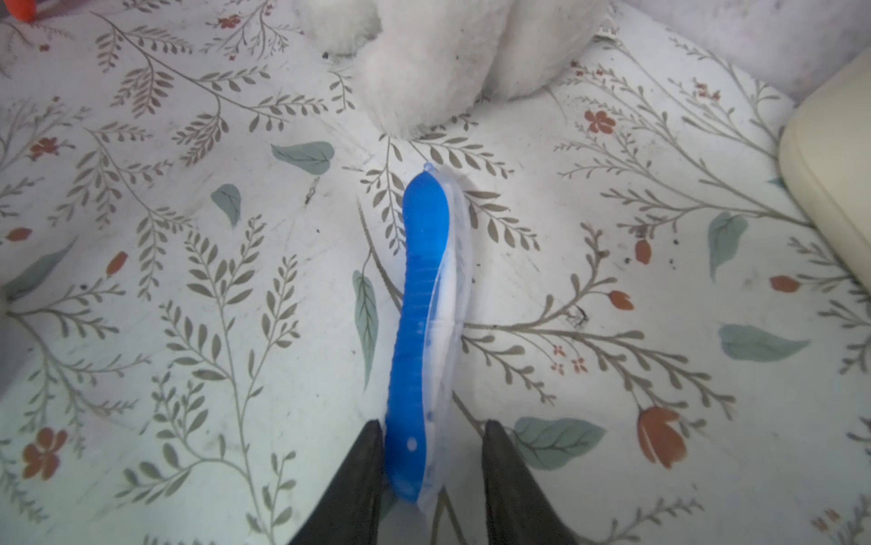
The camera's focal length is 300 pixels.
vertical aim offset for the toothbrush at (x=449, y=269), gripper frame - 1.7 inches up
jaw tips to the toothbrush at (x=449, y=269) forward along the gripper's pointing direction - 1.1 inches
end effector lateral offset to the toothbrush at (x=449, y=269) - 0.2 inches to the right
